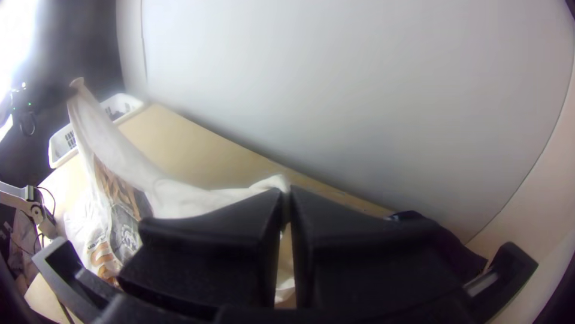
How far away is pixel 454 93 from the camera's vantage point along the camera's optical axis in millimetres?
370

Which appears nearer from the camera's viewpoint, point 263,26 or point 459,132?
point 459,132

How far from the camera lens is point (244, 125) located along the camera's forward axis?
2.488ft

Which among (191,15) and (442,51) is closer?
(442,51)

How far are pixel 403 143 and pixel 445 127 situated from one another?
13.3 cm

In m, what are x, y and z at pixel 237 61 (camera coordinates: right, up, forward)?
(-0.166, 0.250, 0.631)

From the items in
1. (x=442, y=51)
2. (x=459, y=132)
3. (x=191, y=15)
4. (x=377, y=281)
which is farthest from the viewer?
(x=191, y=15)

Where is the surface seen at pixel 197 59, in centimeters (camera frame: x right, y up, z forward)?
(-35.7, 30.9, 71.3)

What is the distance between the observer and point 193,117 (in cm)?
90.6

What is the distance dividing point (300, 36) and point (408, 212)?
506 millimetres

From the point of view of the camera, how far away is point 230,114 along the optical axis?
2.524 feet

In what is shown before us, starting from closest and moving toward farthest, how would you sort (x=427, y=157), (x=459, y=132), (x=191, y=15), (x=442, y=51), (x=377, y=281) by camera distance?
(x=377, y=281)
(x=442, y=51)
(x=459, y=132)
(x=427, y=157)
(x=191, y=15)

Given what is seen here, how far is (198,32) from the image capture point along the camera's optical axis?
0.645m

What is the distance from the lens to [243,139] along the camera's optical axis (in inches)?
31.54

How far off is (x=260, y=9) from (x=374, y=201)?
0.711 metres

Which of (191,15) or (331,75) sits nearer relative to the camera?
(331,75)

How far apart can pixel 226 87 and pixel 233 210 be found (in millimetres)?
713

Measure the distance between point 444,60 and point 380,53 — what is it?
0.163 meters

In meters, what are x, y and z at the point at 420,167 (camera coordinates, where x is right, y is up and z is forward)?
(0.386, -0.088, 0.505)

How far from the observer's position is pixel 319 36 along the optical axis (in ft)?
1.549

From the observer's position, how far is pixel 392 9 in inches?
13.99

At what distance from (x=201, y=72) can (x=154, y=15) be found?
1.495 feet

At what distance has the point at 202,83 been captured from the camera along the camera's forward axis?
2.513 feet
